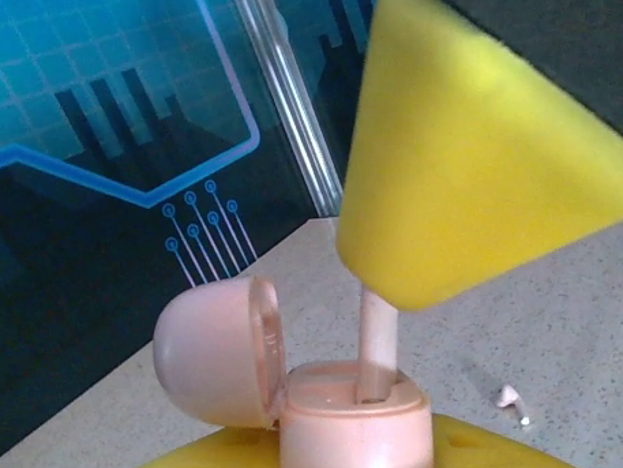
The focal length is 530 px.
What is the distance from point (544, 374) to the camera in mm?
346

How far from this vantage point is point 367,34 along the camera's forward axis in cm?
71.6

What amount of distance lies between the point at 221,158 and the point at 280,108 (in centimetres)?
13.7

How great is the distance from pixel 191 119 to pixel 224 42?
5.14 inches

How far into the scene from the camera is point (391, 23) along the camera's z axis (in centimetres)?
5.3

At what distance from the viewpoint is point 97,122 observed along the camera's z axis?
0.630 m

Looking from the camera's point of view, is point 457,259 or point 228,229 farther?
point 228,229

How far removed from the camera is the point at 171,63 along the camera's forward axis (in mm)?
704

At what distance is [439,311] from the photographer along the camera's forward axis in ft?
1.544

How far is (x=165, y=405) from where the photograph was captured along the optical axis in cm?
49.8

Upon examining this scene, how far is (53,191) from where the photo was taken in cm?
59.0

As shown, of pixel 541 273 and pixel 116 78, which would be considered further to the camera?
pixel 116 78

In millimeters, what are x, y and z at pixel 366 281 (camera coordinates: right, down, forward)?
(7, 6, 71)

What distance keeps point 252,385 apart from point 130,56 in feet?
2.225

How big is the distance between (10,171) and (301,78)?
42.3cm

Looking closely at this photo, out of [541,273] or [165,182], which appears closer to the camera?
[541,273]

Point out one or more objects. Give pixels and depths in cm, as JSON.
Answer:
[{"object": "charging case", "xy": [357, 463], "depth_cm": 5.9}]

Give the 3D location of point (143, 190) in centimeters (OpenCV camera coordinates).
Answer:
(-20.3, -5.3, 66.5)
